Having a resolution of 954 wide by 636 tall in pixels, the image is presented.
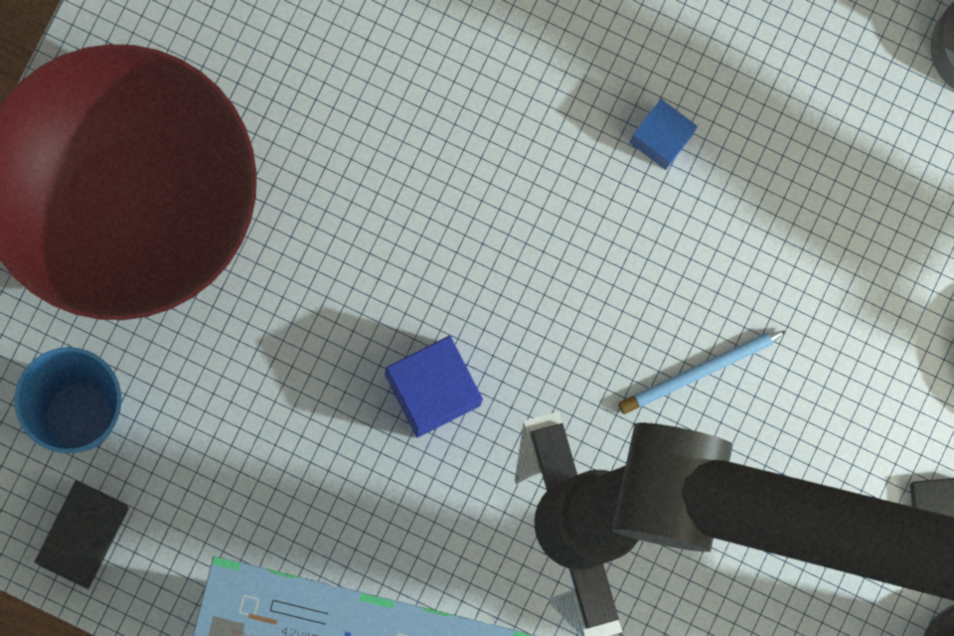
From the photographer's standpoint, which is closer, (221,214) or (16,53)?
(221,214)

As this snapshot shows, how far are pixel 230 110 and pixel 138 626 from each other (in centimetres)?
36.8

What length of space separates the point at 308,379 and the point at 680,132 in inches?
12.47

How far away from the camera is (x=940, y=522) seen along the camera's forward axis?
1.96m

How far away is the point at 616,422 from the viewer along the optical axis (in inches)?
97.76

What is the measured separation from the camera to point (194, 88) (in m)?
2.45

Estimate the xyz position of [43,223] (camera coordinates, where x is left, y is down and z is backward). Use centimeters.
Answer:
(30.7, -6.7, -247.3)

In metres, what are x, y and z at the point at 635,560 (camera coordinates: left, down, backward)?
(-0.112, 0.172, -2.471)

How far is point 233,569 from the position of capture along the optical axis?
2.14 metres

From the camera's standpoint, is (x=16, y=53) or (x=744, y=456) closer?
(x=744, y=456)

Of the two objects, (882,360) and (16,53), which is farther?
(16,53)

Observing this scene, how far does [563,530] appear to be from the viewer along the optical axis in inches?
85.66

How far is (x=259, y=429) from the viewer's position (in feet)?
8.11

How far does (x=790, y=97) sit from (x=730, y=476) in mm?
556

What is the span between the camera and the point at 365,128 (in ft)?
8.21

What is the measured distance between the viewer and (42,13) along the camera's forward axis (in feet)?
10.40

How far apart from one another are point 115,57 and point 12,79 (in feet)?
2.42
